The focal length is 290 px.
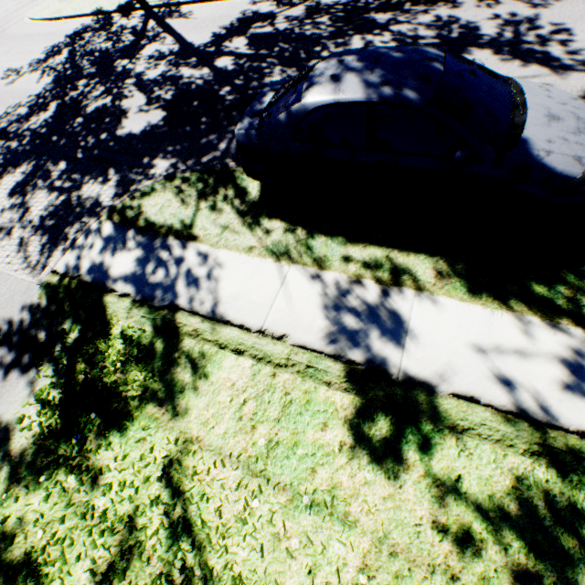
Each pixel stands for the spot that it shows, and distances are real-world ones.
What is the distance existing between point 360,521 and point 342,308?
2258 millimetres

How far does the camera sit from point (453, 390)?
3148 mm

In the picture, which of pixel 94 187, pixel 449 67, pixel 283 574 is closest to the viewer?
pixel 283 574

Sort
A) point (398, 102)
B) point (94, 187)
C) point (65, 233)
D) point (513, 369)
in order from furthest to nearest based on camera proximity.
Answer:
point (94, 187), point (65, 233), point (398, 102), point (513, 369)

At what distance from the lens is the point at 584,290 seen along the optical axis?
3.39 metres

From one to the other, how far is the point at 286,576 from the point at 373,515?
0.98m

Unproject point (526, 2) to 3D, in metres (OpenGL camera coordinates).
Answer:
(5.55, 6.89, -6.95)

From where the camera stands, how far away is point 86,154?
7.32 m

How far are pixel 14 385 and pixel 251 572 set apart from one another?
4.29 m

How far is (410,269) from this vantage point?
13.0ft

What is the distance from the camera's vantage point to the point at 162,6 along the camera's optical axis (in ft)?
40.0

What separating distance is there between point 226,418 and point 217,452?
0.37 meters

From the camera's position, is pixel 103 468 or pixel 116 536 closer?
pixel 116 536

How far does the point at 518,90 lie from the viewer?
3.82 meters

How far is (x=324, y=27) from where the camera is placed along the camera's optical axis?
833 centimetres

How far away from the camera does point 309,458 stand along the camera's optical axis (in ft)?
10.4

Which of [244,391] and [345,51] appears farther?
[345,51]

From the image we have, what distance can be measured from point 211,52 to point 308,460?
36.6 ft

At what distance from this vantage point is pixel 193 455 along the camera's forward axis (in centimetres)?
339

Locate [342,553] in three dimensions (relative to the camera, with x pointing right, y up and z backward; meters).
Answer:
(0.47, -2.45, -2.75)

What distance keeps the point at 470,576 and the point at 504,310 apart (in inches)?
103

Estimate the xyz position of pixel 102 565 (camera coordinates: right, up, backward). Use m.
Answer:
(-1.98, -2.85, -3.06)
